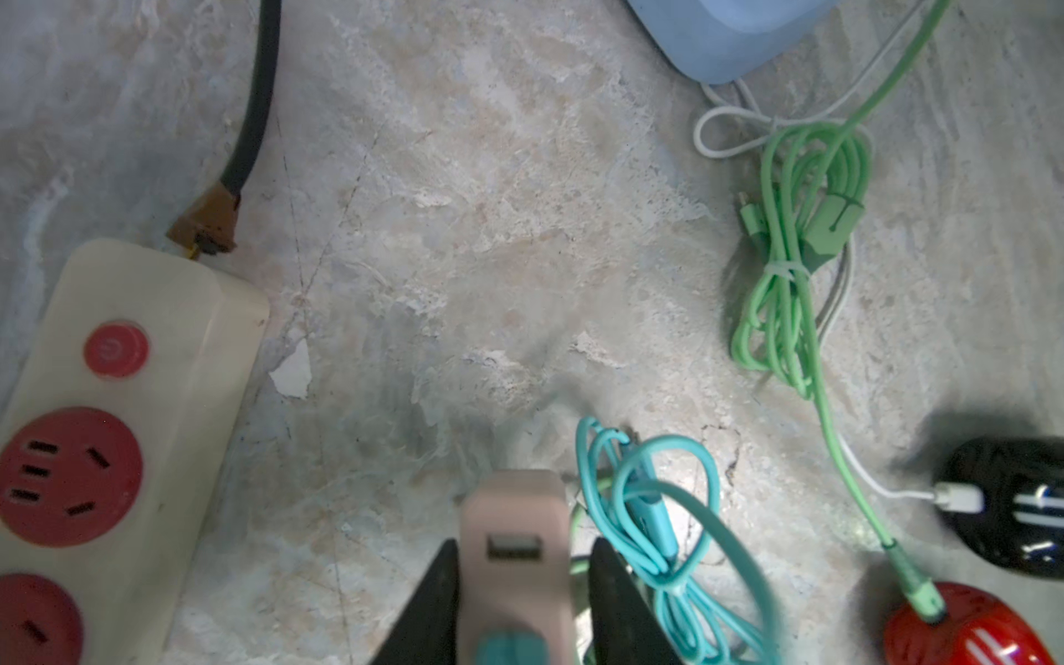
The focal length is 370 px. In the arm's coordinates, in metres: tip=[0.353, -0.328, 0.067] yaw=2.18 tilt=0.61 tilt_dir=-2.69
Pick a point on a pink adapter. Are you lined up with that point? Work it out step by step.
Pink adapter: at (512, 512)
Going straight down, the gripper lands at: (525, 550)
Offset right in the picture ≈ -0.005 m
Offset up in the picture ≈ 0.014 m
Picture right, in the arm's axes = (cos(yaw), sin(yaw)) = (cos(2.18), sin(2.18)) = (-0.572, 0.820)
Picture up, in the arm's axes = (-sin(yaw), cos(yaw)) = (-0.820, -0.572)
Move = offset right × picture right + offset up × picture up = -0.005 × (-0.572, 0.820) + 0.014 × (-0.820, -0.572) = (-0.009, -0.012) m
Target = tip + move = (0.353, -0.328) + (-0.009, -0.012) = (0.344, -0.340) m
Length of the move = √((-0.009)² + (-0.012)²) = 0.015 m
Lined up (within 0.02 m)? 0.015 < 0.02, so yes
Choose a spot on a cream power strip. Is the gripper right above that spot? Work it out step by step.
Cream power strip: at (114, 402)
Going straight down, the gripper lands at: (525, 550)
Offset right in the picture ≈ -0.120 m
Offset up in the picture ≈ 0.035 m
Picture right, in the arm's axes = (cos(yaw), sin(yaw)) = (cos(2.18), sin(2.18)) = (-0.572, 0.820)
Picture up, in the arm's axes = (-sin(yaw), cos(yaw)) = (-0.820, -0.572)
Move = offset right × picture right + offset up × picture up = -0.120 × (-0.572, 0.820) + 0.035 × (-0.820, -0.572) = (0.040, -0.118) m
Target = tip + move = (0.353, -0.328) + (0.040, -0.118) = (0.393, -0.446) m
Length of the move = √(0.040² + (-0.118)²) = 0.125 m
Lined up (within 0.02 m)? 0.125 ≥ 0.02, so no
